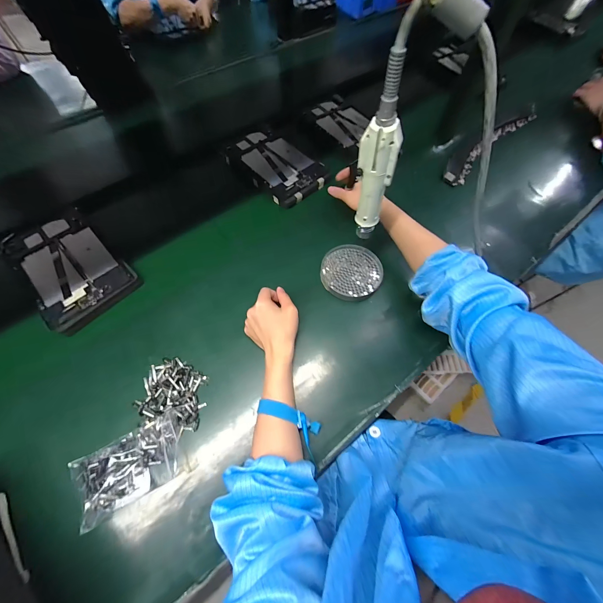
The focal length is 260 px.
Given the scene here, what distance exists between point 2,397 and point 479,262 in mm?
791

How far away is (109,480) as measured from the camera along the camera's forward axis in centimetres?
34.3

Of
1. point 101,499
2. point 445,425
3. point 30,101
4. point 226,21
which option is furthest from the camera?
point 226,21

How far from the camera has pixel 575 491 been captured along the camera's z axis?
0.187m

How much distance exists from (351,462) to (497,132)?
903mm

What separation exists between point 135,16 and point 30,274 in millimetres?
939

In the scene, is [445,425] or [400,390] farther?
[445,425]

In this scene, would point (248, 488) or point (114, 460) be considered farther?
point (114, 460)

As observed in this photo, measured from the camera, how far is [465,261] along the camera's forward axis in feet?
1.217

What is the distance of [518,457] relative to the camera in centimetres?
23.2

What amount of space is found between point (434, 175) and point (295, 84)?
0.740m

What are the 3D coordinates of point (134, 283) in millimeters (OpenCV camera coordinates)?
(-318, -35, 497)

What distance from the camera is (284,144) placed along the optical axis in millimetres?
661

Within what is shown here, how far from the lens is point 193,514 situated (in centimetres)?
35.2

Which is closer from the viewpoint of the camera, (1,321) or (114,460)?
(114,460)

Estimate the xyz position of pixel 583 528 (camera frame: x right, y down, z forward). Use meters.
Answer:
(0.190, 0.153, 0.174)

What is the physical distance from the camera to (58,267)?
1.615 feet

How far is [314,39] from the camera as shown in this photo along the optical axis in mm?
922

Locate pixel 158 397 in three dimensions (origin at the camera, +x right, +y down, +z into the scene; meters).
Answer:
(-0.222, 0.150, 0.405)

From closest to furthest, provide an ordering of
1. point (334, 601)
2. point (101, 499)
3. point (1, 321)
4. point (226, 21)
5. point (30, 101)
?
1. point (334, 601)
2. point (101, 499)
3. point (1, 321)
4. point (30, 101)
5. point (226, 21)

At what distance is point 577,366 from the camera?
238 mm

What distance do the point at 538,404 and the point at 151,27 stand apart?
1412 mm

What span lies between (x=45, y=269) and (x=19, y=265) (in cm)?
5.3
